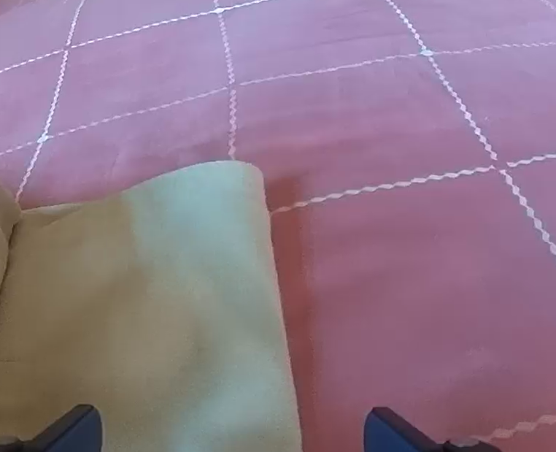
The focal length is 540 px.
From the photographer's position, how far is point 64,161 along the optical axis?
1.177 ft

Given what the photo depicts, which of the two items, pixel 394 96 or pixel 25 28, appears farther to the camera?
pixel 25 28

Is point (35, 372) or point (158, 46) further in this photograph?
point (158, 46)

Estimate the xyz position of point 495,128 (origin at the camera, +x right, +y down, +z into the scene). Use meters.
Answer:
(0.132, -0.062, 0.310)

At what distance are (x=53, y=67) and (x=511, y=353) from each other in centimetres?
46.2

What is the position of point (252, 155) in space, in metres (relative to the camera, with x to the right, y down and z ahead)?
(-0.015, -0.042, 0.322)

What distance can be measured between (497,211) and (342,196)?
0.08 meters

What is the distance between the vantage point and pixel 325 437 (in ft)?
0.61

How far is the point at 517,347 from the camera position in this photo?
198mm

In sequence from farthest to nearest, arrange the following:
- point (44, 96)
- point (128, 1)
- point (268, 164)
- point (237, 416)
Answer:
1. point (128, 1)
2. point (44, 96)
3. point (268, 164)
4. point (237, 416)

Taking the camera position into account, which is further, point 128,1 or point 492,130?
point 128,1

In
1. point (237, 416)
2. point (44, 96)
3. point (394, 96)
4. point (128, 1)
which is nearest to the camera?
point (237, 416)

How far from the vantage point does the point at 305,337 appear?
8.64 inches

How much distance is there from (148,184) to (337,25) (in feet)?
0.78

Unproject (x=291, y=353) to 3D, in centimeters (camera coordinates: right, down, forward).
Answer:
(0.6, 5.1, 21.4)

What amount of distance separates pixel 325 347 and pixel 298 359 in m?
0.01

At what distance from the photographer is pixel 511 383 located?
18.7 cm

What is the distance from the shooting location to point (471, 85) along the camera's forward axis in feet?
1.15

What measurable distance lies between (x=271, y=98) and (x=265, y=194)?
104 mm

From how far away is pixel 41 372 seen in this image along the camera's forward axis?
0.20 metres

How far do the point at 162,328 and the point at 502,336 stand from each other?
0.464ft

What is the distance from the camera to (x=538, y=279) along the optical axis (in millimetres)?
222

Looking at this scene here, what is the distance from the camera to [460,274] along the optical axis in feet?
0.76
